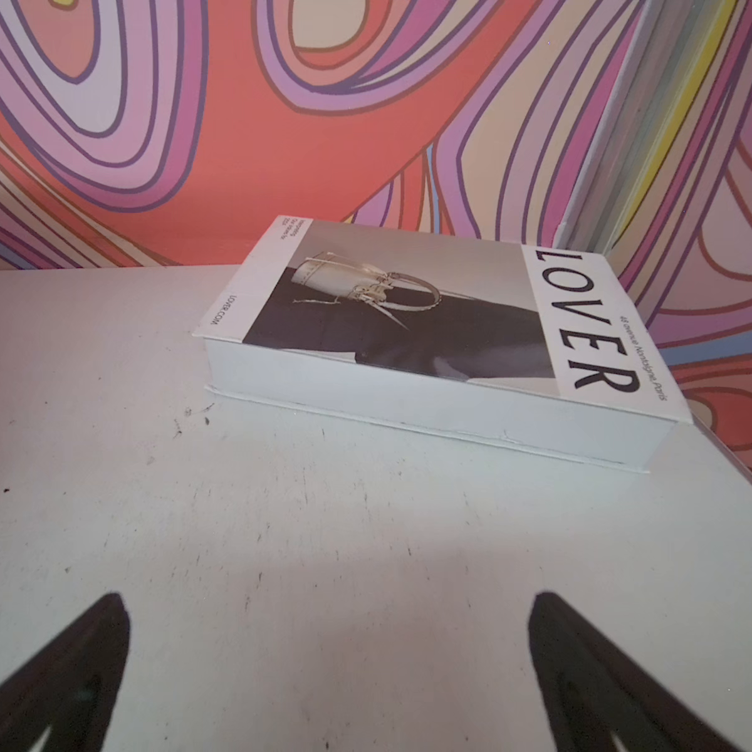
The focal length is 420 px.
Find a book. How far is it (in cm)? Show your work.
Position in the image: (460, 338)
Edge pixels: (220, 294), (669, 371)
Span in the image = √((669 - 220)² + (371 - 294)²) = 456 px
True span ≈ 27.4 cm
Depth = focal length · true span / span in the image = 420 · 27.4 / 456 = 25.2 cm
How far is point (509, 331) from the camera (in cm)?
25.8
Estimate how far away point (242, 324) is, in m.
0.257
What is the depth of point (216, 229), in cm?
41.5
